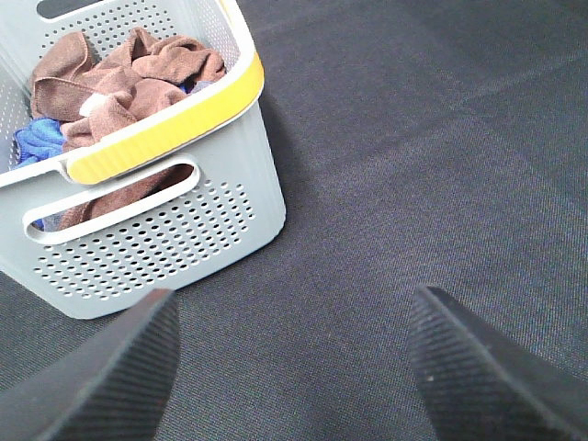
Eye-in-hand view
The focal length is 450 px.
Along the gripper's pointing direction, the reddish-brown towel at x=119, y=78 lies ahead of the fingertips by 40.7 cm.
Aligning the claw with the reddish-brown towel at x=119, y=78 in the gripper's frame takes 18.0 cm left and 2.1 cm up.
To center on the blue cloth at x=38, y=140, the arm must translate left.
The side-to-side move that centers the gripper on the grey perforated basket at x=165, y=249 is 10.1 cm left.
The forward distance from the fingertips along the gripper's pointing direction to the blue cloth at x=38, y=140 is 36.3 cm.
